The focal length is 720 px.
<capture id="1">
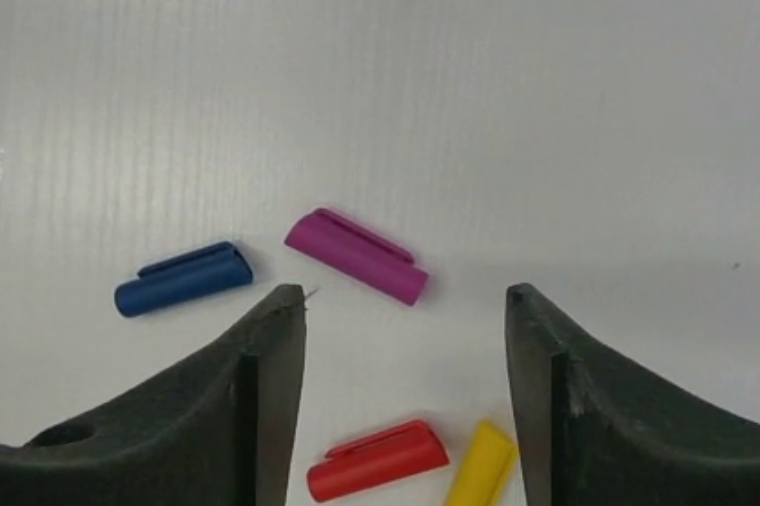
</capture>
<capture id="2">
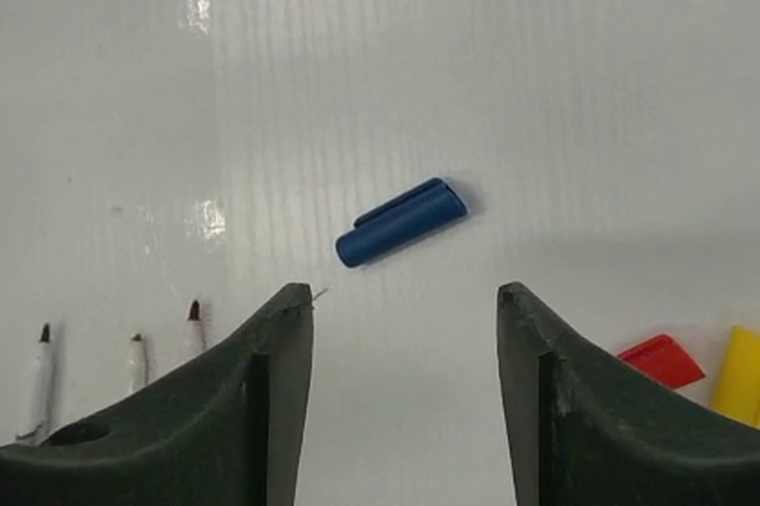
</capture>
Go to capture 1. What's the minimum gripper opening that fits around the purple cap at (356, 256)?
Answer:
0.6 inches.
